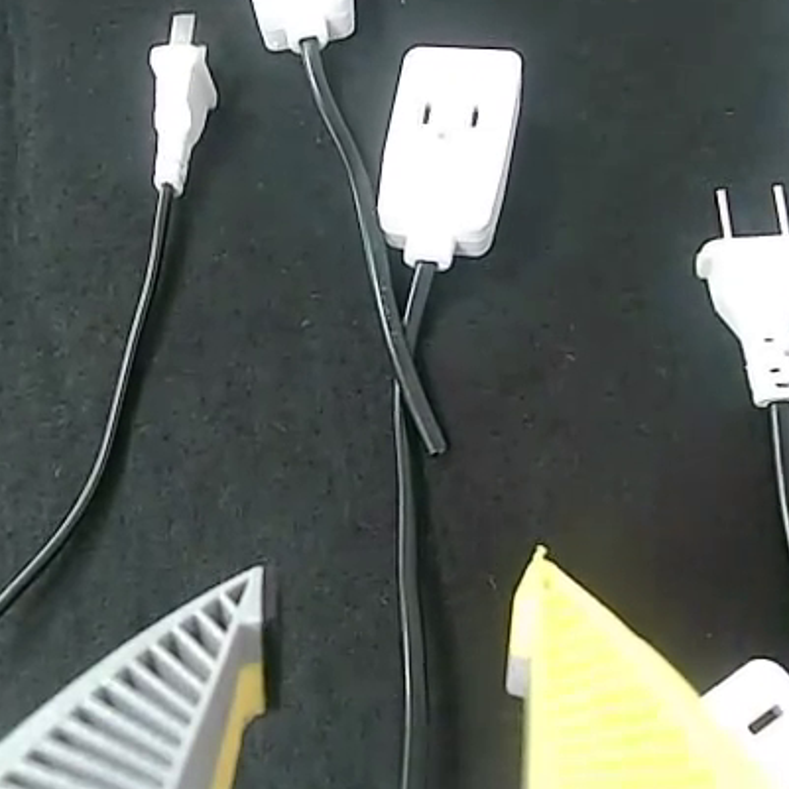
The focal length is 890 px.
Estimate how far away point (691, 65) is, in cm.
24.0
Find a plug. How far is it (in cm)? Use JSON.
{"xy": [459, 97], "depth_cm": 22.2}
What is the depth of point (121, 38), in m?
0.276
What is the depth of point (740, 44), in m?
0.240
